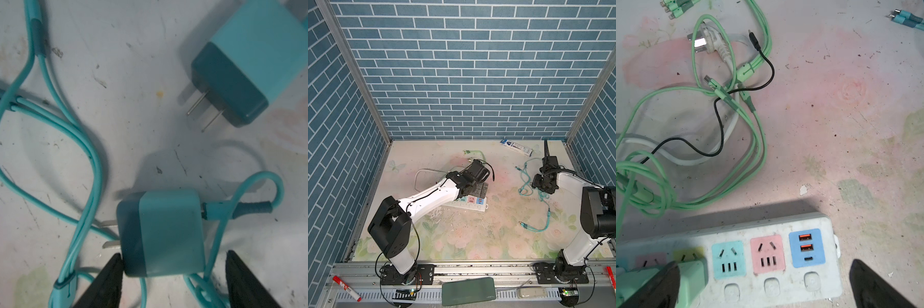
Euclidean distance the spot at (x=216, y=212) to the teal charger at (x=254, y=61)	7 cm.
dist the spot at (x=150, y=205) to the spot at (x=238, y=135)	7 cm.
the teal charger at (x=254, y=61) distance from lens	8 cm.
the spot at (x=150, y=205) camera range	9 cm.
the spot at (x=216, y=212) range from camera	9 cm.
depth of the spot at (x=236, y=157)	10 cm.
